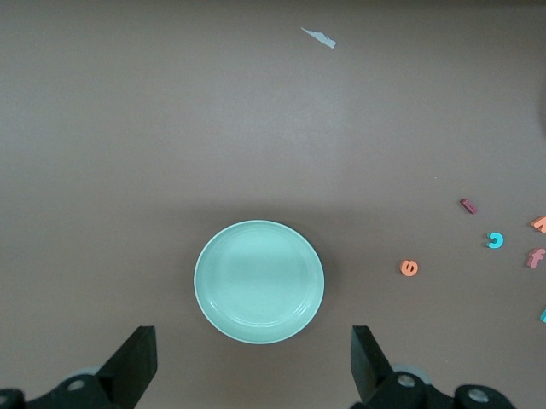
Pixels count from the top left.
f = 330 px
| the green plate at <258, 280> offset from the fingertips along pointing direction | 350 mm |
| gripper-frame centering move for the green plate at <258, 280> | left: 17 mm, down: 83 mm |
